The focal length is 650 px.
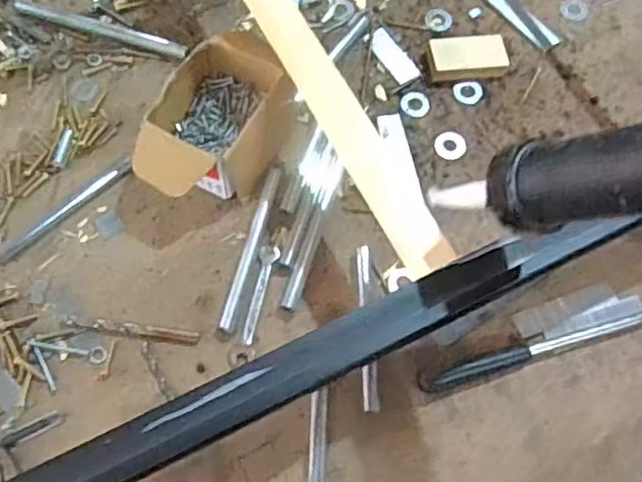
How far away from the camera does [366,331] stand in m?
0.485

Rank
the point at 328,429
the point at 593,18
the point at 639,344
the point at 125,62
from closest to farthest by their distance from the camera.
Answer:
1. the point at 328,429
2. the point at 639,344
3. the point at 125,62
4. the point at 593,18

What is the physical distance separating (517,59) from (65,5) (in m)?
0.512

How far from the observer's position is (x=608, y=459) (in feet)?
4.694

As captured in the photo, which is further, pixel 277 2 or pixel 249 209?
pixel 249 209

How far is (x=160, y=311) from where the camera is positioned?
0.594 metres

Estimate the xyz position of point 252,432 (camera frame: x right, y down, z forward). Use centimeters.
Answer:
(-6.2, 17.0, 56.6)

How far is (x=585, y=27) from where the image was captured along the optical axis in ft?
2.542

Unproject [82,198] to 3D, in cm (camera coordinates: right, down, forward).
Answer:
(-24.1, -4.3, 63.0)

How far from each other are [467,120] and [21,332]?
501 millimetres

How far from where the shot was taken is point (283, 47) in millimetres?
595

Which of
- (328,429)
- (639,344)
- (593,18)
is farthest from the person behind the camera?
(593,18)

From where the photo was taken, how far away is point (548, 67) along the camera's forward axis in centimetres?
74.8

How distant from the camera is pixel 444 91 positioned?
722 millimetres

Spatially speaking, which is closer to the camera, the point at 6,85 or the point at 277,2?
the point at 277,2

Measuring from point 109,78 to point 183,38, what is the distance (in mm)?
94

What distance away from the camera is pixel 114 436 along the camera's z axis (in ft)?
1.456

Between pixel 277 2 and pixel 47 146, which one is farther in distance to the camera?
pixel 47 146

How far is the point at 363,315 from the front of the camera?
49.2 centimetres

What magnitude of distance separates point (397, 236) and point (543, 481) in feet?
3.521

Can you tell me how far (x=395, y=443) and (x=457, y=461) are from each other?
0.054 metres

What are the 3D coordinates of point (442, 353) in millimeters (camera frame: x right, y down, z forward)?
(109, 103, 602)

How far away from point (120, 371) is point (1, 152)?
268mm
